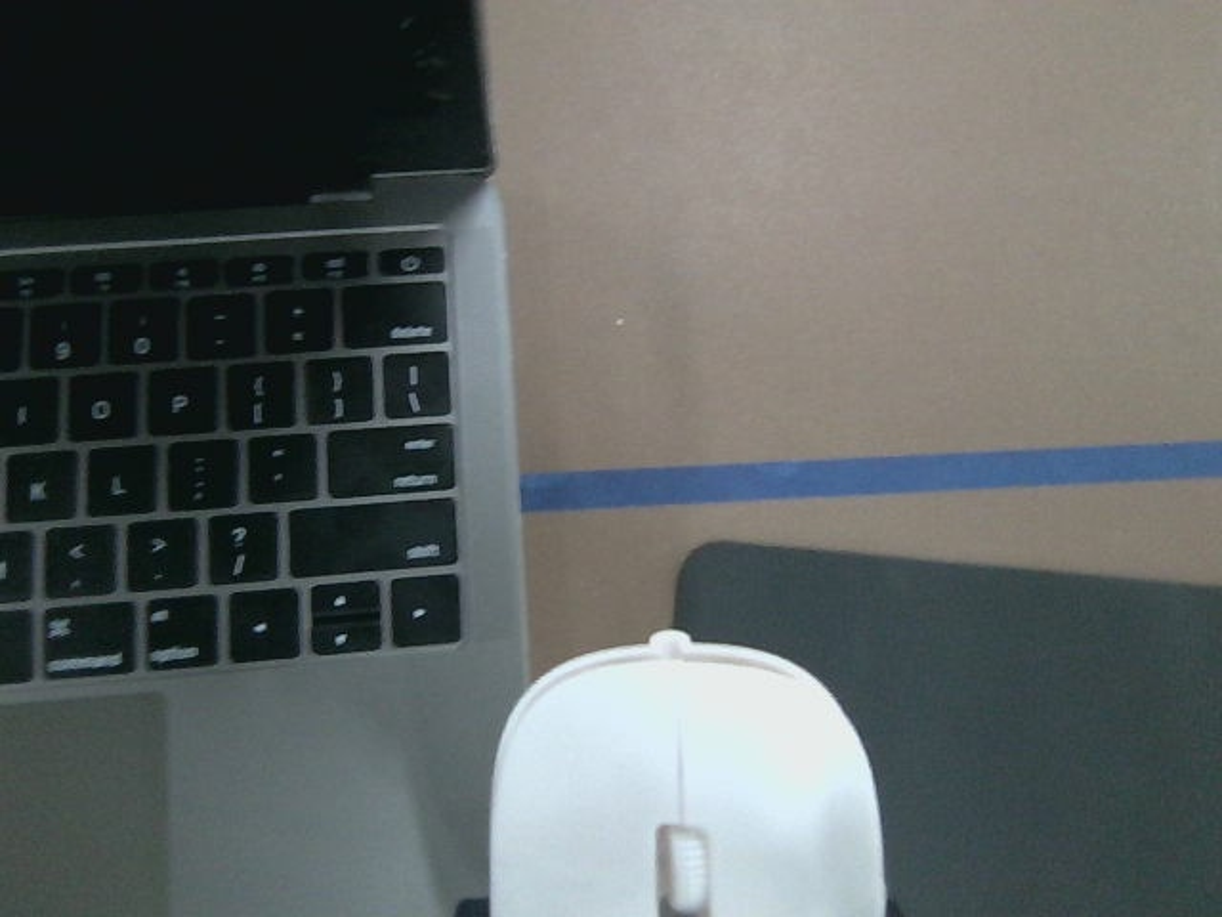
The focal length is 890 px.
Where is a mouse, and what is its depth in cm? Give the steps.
Pixel: (680, 778)
Edges: (495, 773), (871, 773)
Size in pixels = 871 − 495 = 376 px
Actual size ≈ 5.7 cm
Distance = focal length × actual size ÷ size in pixels = 890 × 5.7 ÷ 376 = 13.5 cm
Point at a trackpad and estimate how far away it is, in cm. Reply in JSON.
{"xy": [83, 763], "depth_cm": 20.5}
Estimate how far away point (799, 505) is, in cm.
23.2
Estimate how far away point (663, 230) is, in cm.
24.0
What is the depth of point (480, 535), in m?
0.22
